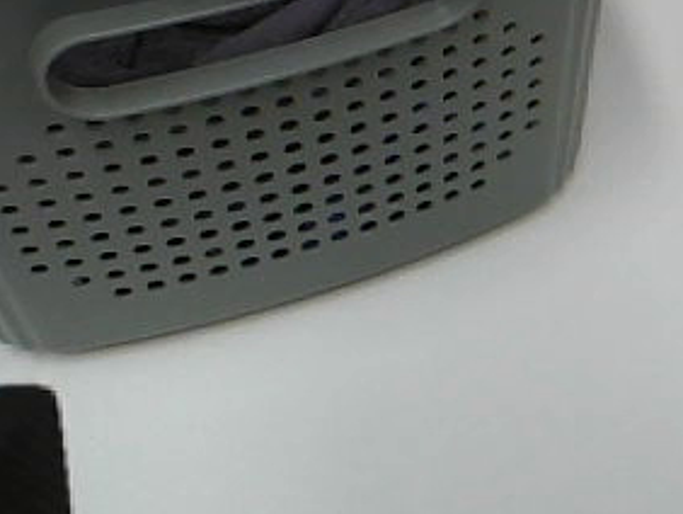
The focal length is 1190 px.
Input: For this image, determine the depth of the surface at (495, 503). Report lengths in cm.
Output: The z-distance from the camera to the surface at (495, 503) is 38.2 centimeters.
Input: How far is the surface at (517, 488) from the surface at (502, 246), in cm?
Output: The 3D distance between the surface at (517, 488) and the surface at (502, 246) comes to 9.5 centimeters.
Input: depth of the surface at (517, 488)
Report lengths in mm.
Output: The surface at (517, 488) is at a depth of 383 millimeters.
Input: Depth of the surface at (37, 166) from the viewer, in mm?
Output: The distance from the camera to the surface at (37, 166) is 337 millimeters.
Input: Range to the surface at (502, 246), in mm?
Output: The distance from the camera to the surface at (502, 246) is 440 millimeters.
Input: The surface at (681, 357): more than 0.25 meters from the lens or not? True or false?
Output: True
